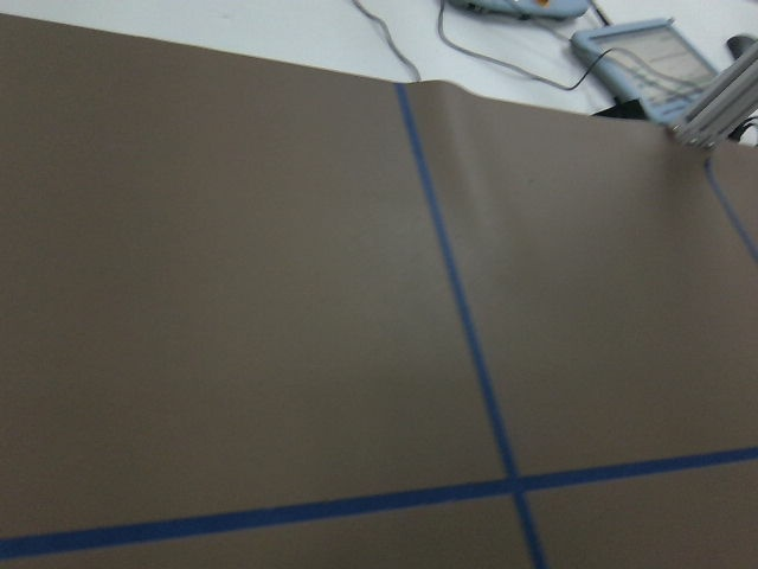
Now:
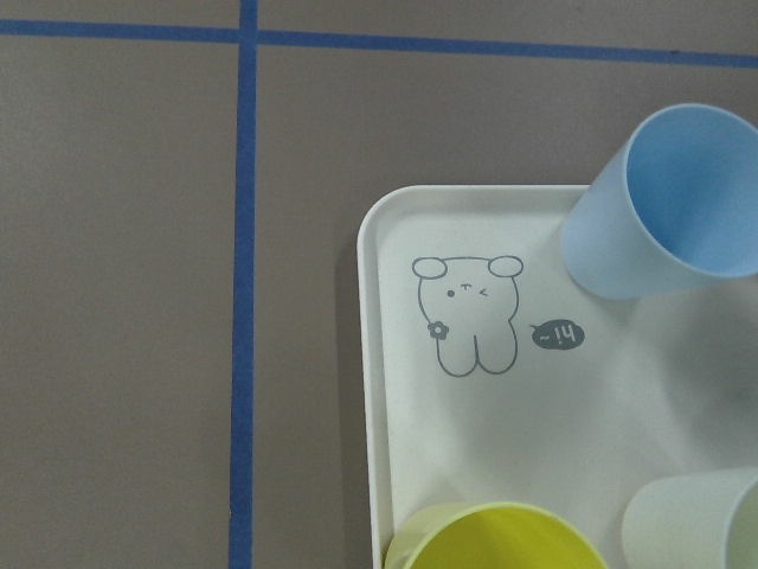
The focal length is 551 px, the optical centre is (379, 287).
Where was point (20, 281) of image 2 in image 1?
out of view
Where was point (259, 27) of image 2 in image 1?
out of view
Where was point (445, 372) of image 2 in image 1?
out of view
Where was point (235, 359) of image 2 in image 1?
out of view
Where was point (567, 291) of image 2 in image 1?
out of view
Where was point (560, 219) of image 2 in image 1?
out of view
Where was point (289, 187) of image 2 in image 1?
out of view
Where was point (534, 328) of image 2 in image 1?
out of view
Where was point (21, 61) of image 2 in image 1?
out of view
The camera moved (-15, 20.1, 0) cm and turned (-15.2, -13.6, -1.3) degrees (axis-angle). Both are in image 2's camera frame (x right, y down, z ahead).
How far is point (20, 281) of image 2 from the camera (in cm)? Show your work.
Match in image 1: out of view, so can't triangulate
Estimated depth ≈ 26.1 cm
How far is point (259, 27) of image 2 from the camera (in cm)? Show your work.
Match in image 1: out of view, so can't triangulate
Estimated depth ≈ 31.2 cm
